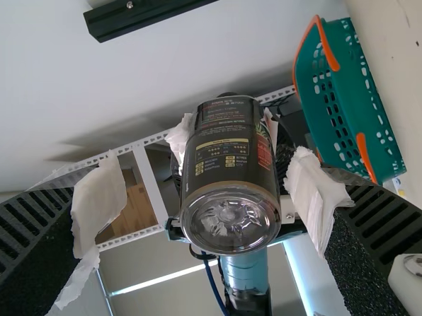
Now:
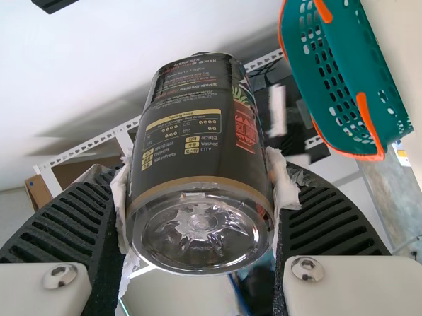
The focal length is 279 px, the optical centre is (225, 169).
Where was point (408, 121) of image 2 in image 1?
[402, 162]
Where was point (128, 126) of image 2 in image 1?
[145, 142]
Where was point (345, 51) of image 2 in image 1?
[349, 96]
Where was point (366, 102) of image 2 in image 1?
[365, 142]
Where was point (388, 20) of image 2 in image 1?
[386, 75]
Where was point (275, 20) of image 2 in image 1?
[291, 60]
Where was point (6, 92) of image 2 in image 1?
[45, 102]
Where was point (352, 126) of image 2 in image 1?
[355, 162]
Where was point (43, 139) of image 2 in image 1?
[65, 146]
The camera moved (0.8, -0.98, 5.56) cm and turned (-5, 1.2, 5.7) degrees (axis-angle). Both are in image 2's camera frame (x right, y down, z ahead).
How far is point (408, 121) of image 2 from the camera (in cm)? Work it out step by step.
Same point in image 1: (402, 162)
Lens distortion: small
Without the rotation = (402, 162) rotated by (5, -1.2, -5.7) degrees = (393, 121)
Parallax in x = 393 - 408 = -15 px
Pixels from centre = 393 - 225 = 168 px
Depth = (focal length * move right - pixels from centre * move ahead) / parallax = (279 * 0.8 - 168 * 5.56) / (-15) = (223.2 - 934.08) / (-15) = -710.88 / (-15) = 47.4 cm
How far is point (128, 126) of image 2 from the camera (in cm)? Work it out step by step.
Same point in image 1: (145, 142)
Lens distortion: small
Without the rotation = (145, 142) rotated by (5, -1.2, -5.7) degrees = (134, 126)
Parallax in x = 134 - 128 = 6 px, too small to triangulate
Depth ≈ 109.5 cm
